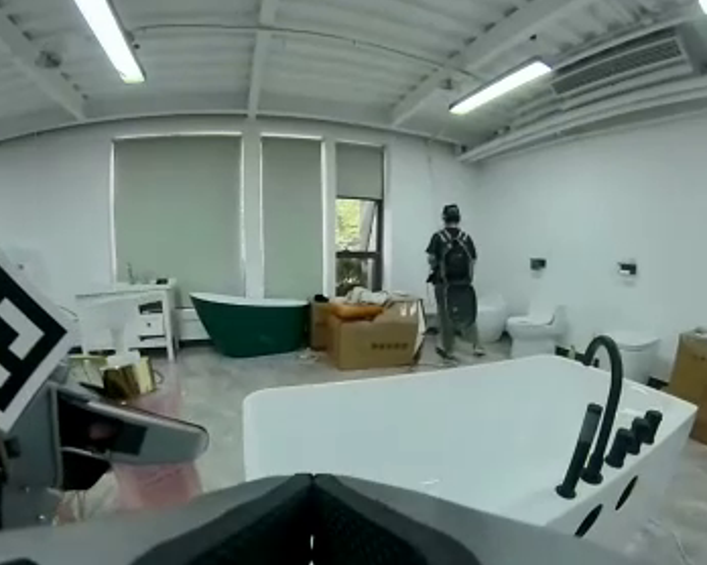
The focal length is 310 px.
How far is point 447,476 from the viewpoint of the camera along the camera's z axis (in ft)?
3.39

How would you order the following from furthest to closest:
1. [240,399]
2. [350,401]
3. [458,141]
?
[458,141]
[240,399]
[350,401]

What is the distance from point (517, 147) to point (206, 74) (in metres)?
3.63

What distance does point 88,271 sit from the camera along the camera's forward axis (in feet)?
9.25

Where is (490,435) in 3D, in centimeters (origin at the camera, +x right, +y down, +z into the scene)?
(56.7, 59.7, 109.5)

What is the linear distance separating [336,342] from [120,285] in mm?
2399

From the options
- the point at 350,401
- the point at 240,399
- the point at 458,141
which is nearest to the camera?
the point at 350,401

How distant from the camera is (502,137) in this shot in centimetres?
337.7

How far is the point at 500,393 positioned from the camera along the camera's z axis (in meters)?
1.14

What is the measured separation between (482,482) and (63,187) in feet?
15.10

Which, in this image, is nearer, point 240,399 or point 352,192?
point 240,399

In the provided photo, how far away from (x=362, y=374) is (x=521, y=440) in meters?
1.61

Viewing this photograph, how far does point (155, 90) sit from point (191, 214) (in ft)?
4.63

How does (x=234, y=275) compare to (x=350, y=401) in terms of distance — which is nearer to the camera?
(x=350, y=401)

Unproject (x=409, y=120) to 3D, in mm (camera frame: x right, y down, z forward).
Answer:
(709, -2006, 3675)

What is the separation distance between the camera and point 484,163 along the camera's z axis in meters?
4.20

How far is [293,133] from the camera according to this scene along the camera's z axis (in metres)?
3.55

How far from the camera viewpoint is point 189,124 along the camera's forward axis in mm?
3120

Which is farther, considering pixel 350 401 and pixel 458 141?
pixel 458 141

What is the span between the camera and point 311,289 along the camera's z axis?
3847 mm

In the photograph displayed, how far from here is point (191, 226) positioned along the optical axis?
3.28 metres

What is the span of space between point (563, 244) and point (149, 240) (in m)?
4.69

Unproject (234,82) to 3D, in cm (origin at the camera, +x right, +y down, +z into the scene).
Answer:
(-113.9, -206.8, 275.5)
